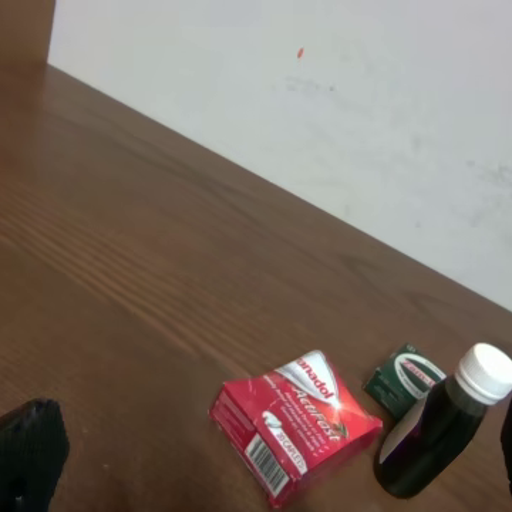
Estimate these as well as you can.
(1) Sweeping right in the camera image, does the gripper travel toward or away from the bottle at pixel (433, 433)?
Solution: Toward.
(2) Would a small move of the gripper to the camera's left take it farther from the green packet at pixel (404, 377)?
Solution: Yes.
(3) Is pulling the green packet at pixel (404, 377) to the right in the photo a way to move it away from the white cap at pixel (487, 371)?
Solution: No.
